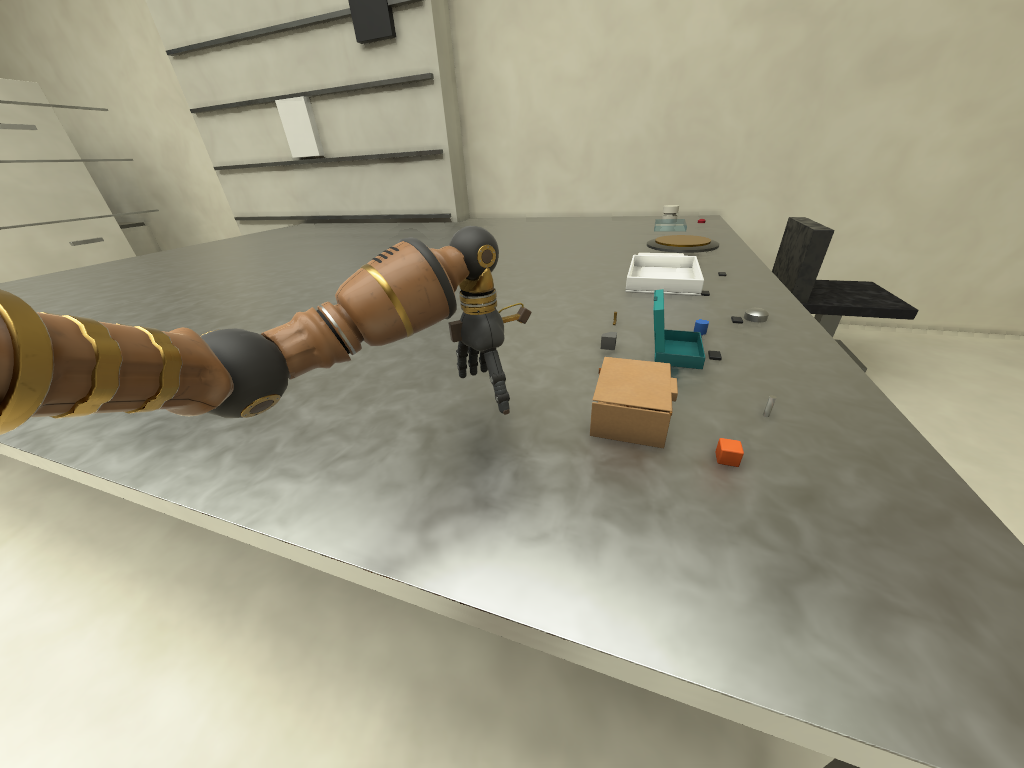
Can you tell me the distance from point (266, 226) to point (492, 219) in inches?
96.53

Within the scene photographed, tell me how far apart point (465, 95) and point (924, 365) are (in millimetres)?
3573

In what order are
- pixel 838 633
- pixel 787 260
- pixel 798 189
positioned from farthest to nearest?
pixel 798 189 > pixel 787 260 > pixel 838 633

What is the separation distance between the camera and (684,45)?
227.0 centimetres

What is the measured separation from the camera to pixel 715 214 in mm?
2655

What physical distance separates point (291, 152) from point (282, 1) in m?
0.96

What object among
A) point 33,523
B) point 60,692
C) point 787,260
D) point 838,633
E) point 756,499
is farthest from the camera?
point 787,260

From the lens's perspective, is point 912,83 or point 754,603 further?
point 912,83

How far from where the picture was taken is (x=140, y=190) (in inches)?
173.77

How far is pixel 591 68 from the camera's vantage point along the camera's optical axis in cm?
247.1

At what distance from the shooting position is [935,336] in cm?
249.4

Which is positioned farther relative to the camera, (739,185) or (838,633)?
(739,185)

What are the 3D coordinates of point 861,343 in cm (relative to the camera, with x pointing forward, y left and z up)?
(246.3, -236.0, 27.4)

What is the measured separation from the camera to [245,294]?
59.30 inches

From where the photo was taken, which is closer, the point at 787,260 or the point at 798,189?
the point at 787,260

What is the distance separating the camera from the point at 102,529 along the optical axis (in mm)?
1460

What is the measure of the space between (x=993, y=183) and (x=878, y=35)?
1105 mm

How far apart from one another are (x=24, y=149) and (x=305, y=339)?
16.531 feet

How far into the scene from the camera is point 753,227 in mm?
2621

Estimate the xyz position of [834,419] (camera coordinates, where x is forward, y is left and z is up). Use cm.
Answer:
(63.2, -55.8, -6.1)

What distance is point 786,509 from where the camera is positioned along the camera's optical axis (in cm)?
48.1

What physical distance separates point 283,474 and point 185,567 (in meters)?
1.18

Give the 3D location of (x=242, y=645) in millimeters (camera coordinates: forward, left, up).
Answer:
(1071, 791, -768)
